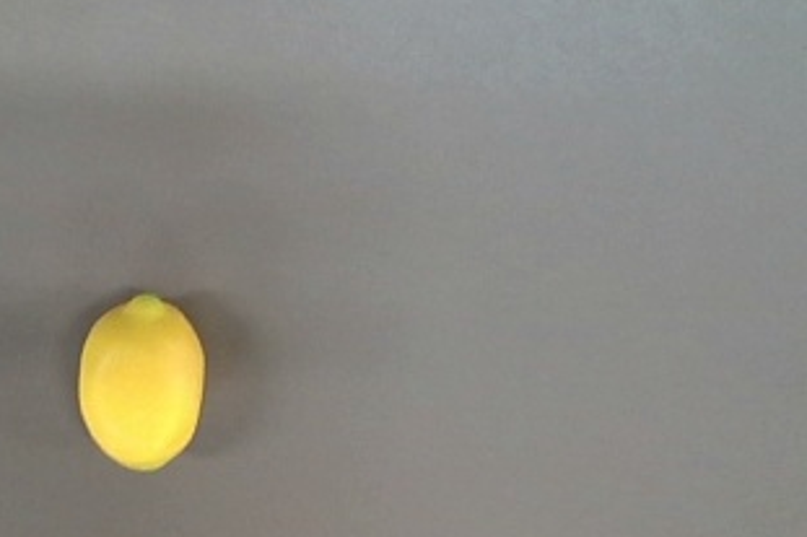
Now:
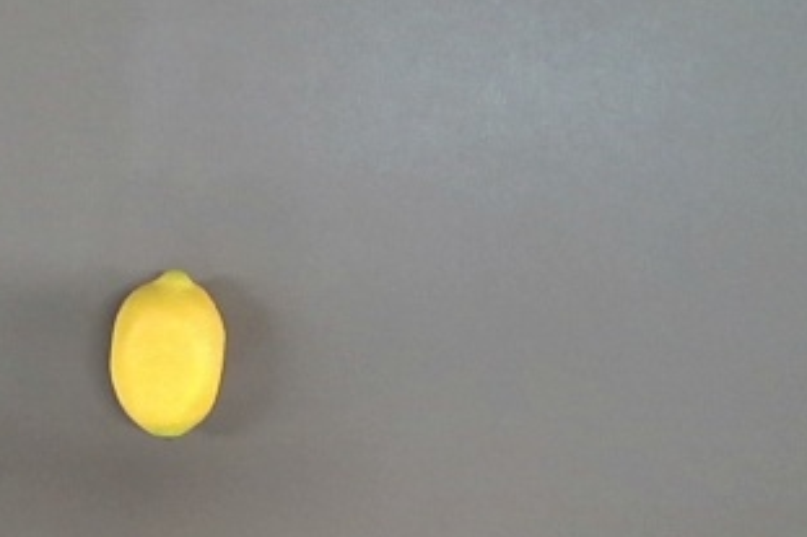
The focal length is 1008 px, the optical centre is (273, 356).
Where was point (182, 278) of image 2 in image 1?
[153, 304]
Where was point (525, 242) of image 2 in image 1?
[533, 248]
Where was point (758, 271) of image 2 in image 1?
[794, 275]
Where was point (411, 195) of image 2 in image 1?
[405, 200]
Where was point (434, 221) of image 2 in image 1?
[431, 227]
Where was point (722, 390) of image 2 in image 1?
[748, 402]
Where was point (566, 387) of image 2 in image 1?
[577, 402]
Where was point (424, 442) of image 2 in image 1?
[422, 460]
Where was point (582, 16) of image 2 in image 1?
out of view
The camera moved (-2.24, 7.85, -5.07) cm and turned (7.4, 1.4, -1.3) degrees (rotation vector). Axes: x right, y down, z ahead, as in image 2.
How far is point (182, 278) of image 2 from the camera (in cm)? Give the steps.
In image 1: (153, 304)
Lens distortion: small
Without the rotation = (153, 304) rotated by (-7.4, -1.4, 1.3) degrees = (127, 431)
Parallax in y = 431 - 278 = 153 px
Pixels from centre = 431 - 356 = 75 px
Depth = (focal length · move down - pixels from centre · move ahead) / parallax = (1008 · 7.85 - 75 · (-5.07)) / 153 = (7912.8 - (-380.25)) / 153 = 8293.05 / 153 = 54.2 cm
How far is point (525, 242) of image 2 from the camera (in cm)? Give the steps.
In image 1: (533, 248)
Lens distortion: small
Without the rotation = (533, 248) rotated by (-7.4, -1.4, 1.3) degrees = (507, 384)
Parallax in y = 384 - 242 = 142 px
Pixels from centre = 384 - 356 = 28 px
Depth = (focal length · move down - pixels from centre · move ahead) / parallax = (1008 · 7.85 - 28 · (-5.07)) / 142 = (7912.8 - (-141.96)) / 142 = 8054.76 / 142 = 56.7 cm
